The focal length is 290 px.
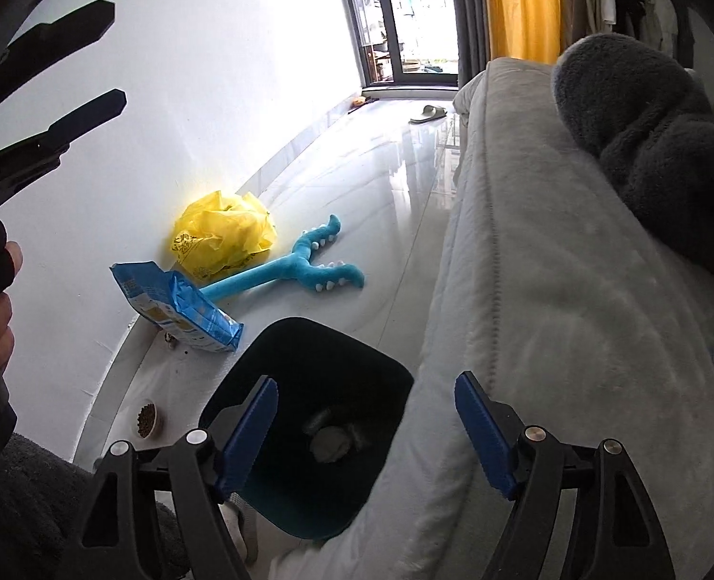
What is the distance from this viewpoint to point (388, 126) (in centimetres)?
138.6

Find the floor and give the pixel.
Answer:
(357, 177)

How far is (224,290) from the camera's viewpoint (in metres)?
0.757

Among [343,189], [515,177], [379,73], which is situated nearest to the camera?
[515,177]

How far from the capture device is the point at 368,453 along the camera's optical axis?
457 mm

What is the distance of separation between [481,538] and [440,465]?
0.130 feet

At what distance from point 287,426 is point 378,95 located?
6.874ft

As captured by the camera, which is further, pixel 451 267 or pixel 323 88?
pixel 323 88

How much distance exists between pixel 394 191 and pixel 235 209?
536 millimetres

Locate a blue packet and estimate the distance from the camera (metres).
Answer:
(176, 306), 0.504 metres

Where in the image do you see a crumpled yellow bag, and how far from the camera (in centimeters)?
(223, 234), 79.7 centimeters

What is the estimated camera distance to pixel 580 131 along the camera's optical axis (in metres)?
0.216

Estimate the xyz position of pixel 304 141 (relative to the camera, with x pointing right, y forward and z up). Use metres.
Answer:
(-0.276, 1.358, 0.763)

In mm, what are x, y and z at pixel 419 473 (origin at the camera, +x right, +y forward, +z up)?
(30, 120, -89)

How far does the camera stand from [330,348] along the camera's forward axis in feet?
1.101

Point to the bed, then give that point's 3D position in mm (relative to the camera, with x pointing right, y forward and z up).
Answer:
[533, 273], at (104, 150, 11)

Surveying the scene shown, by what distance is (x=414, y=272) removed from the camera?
29.20 inches

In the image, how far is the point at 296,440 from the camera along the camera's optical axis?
477 millimetres

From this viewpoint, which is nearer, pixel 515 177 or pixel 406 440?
pixel 406 440

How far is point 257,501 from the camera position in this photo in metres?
0.236

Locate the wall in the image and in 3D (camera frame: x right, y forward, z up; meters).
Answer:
[200,96], at (-0.550, 0.746, 0.675)

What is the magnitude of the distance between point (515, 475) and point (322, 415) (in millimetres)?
495

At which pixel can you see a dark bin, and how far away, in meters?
(309, 425), 0.494 meters
